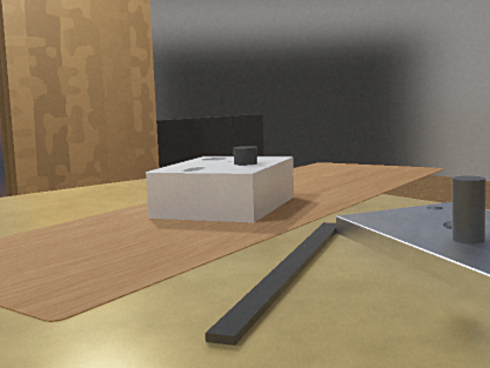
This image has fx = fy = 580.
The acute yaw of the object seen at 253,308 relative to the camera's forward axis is 22 degrees.
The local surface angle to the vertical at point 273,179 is 0 degrees.
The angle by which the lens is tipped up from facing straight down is 81 degrees.
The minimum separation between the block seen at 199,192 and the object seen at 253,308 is 6.3 centimeters.
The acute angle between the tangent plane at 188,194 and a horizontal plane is 90 degrees.
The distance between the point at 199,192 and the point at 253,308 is 23.9 centimeters.
